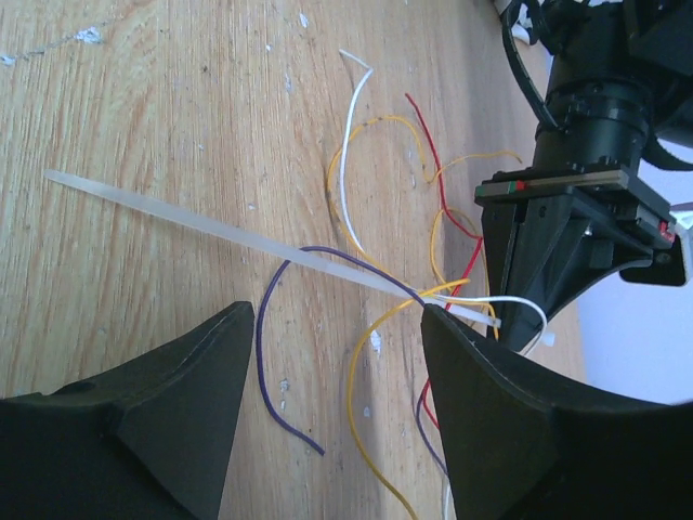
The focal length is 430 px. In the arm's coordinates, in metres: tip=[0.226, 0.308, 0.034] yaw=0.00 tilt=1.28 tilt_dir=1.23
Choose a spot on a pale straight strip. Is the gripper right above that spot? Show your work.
Pale straight strip: pixel (153, 206)
Going straight down, the gripper lands at: (278, 321)
Error right in the picture ≈ -0.055 m
Error up in the picture ≈ 0.031 m
Picture right, in the arm's axes = (cos(yaw), sin(yaw)) = (cos(0.00), sin(0.00)) = (1.000, 0.000)
Picture up, in the arm's axes = (-sin(yaw), cos(yaw)) = (0.000, 1.000)
Move = error right × picture right + error up × picture up = -0.055 × (1.000, 0.000) + 0.031 × (0.000, 1.000) = (-0.055, 0.031) m
Goal = tip + move = (0.226, 0.308) + (-0.055, 0.031) = (0.171, 0.339) m
Length of the move = √((-0.055)² + 0.031²) = 0.063 m
Lined up (within 0.02 m)? 0.063 ≥ 0.02, so no
